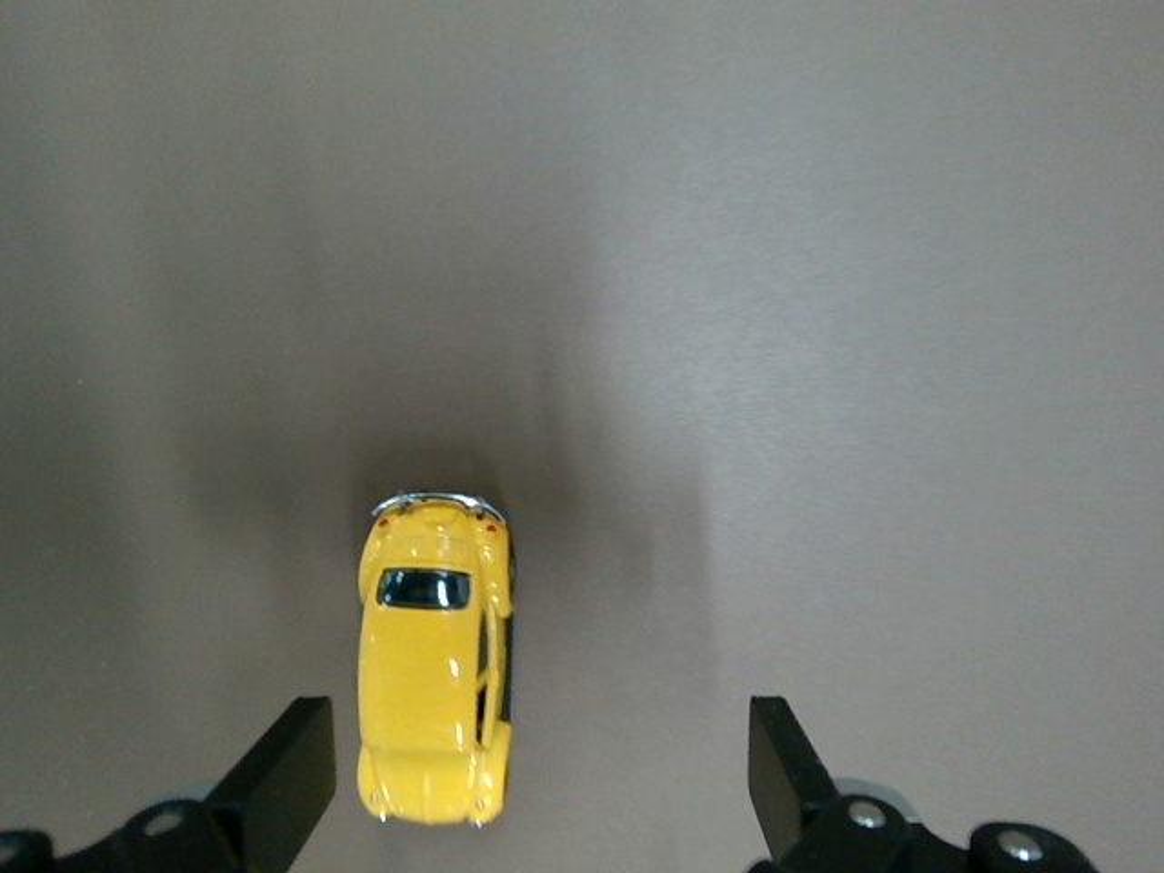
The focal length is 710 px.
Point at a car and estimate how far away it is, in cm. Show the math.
Position in the image: (439, 550)
Edges: (433, 822), (437, 493)
Size in pixels = sqrt((437 - 433)**2 + (822 - 493)**2) = 329 px
Actual size ~ 10.2 cm
Distance = focal length * actual size / size in pixels = 710 * 10.2 / 329 = 22.0 cm
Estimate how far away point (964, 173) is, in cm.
20.6
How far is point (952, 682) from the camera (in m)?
0.232
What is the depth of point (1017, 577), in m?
0.226
